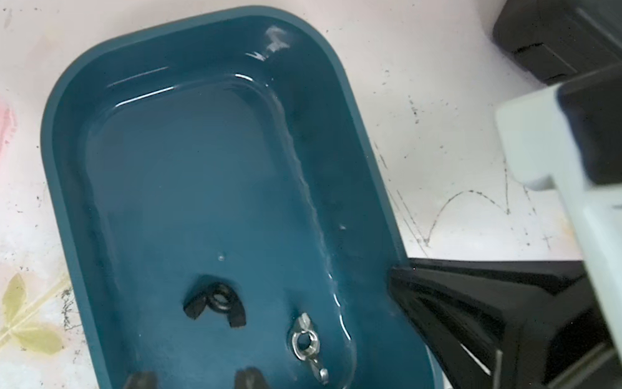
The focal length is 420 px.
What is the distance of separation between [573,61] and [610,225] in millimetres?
233

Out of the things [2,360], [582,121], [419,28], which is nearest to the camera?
[582,121]

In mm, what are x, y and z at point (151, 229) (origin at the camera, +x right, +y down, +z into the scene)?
(-100, 21, 251)

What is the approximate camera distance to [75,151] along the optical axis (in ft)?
0.745

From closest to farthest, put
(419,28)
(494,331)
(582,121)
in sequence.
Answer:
1. (582,121)
2. (494,331)
3. (419,28)

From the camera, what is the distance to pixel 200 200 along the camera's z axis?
265 mm

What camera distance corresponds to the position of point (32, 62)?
0.741ft

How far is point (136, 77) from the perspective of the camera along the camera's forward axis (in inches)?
9.40

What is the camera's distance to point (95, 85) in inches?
8.53

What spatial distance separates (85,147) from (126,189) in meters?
0.036

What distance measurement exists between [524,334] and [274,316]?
14.5 cm

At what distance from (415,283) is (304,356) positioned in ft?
0.317

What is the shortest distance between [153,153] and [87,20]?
0.095 meters

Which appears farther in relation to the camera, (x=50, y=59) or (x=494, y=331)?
(x=50, y=59)

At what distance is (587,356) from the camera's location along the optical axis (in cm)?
17.0

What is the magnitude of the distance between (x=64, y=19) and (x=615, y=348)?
0.298 metres

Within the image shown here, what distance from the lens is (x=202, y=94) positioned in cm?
27.0

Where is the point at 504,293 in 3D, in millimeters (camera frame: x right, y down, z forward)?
(70, 35, 193)

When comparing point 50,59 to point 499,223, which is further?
point 499,223

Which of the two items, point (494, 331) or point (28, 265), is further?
point (28, 265)

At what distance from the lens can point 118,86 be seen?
0.775 feet

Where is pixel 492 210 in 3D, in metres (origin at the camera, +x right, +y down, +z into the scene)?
(0.126, 0.009, 0.360)

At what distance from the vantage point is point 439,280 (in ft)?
0.710
